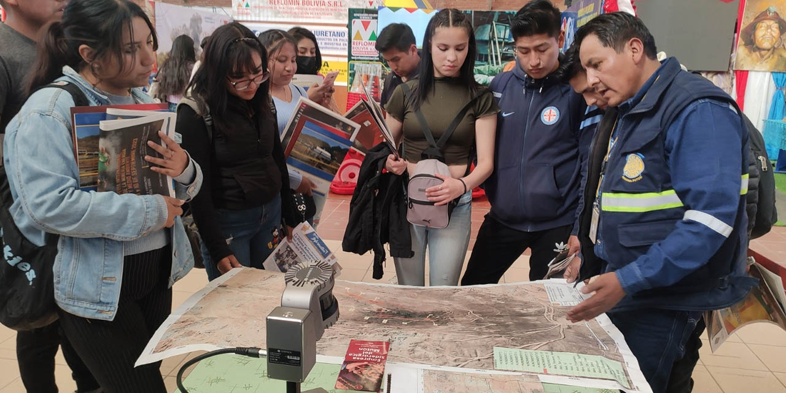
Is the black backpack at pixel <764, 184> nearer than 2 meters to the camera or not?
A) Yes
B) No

A

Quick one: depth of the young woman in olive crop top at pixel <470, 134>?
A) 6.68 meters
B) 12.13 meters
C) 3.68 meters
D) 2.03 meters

D

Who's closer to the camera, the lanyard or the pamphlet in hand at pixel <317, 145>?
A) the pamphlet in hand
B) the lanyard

B

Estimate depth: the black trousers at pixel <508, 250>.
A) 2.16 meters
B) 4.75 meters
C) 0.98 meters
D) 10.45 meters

A

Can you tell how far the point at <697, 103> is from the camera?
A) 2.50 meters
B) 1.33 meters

B

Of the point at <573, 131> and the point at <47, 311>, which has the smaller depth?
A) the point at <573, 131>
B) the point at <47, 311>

B

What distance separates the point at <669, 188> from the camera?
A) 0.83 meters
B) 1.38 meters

B

